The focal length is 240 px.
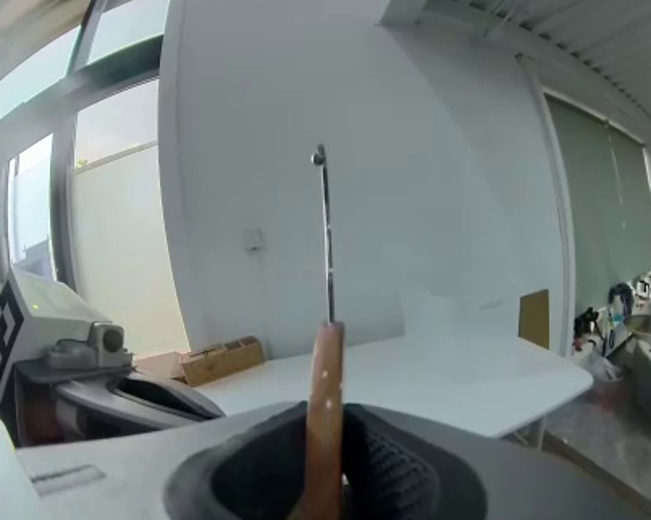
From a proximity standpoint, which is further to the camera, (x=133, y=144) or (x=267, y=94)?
(x=133, y=144)

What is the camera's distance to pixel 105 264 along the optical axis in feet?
3.955

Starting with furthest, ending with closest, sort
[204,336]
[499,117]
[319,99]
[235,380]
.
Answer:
[499,117] > [319,99] > [204,336] > [235,380]

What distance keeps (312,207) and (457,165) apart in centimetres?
80.5

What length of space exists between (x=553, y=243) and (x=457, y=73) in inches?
49.24

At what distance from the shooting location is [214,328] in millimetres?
982

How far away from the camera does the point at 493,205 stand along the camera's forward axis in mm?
1192

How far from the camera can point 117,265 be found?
121.5 centimetres

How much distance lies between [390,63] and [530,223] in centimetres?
124.3

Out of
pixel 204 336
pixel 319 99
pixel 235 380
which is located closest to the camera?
pixel 235 380

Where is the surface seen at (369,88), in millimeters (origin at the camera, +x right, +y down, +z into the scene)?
(213, -870, 1093)

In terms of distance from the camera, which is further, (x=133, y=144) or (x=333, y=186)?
(x=133, y=144)

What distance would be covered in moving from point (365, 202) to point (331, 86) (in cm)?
60.9

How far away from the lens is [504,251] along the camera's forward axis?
120.2 cm

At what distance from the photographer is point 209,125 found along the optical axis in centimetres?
98.9

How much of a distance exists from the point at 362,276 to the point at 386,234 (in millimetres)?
223

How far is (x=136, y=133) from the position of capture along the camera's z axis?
4.089ft

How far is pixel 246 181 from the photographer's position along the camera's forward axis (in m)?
1.013

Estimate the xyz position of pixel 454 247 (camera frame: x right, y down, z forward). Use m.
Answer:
(0.653, -0.069, 1.147)

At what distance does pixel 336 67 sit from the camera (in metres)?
1.072

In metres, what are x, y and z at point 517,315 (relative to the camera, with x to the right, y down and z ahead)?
(0.508, 0.138, 0.529)

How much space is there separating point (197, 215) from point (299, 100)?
2.293 ft

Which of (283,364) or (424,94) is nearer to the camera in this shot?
(283,364)
